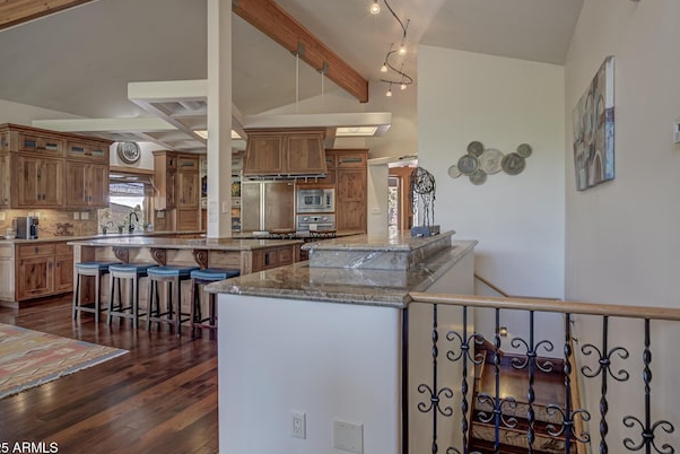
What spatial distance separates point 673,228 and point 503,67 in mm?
3792

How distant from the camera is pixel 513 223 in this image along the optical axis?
4.69 meters

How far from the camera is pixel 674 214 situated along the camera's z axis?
145cm

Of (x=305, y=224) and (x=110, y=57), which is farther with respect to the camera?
(x=305, y=224)

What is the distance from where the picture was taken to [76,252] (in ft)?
15.9

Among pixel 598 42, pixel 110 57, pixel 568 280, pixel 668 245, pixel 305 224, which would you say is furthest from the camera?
pixel 305 224

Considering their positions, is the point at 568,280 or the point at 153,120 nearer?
the point at 568,280

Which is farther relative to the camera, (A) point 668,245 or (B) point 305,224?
(B) point 305,224

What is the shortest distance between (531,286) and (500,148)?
5.35 feet

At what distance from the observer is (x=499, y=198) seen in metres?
4.73

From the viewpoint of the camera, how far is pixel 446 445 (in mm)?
2580

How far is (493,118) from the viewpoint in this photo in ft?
15.6

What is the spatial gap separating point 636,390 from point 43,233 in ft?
24.5

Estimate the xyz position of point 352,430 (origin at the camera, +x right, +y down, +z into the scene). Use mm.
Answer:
(51, 805, 1579)

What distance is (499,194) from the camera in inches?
186

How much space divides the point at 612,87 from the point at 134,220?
8.48 meters

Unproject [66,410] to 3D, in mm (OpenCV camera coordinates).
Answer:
(-1696, 1137, 2466)

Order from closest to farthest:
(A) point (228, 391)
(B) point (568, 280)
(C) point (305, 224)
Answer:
(A) point (228, 391)
(B) point (568, 280)
(C) point (305, 224)

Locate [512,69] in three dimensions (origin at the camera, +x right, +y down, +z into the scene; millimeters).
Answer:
(1992, -1822, 4656)

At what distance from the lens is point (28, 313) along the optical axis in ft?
16.4

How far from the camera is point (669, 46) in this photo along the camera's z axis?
1.50 metres

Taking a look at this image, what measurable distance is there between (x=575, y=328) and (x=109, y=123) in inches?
263

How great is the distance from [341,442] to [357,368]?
310 millimetres
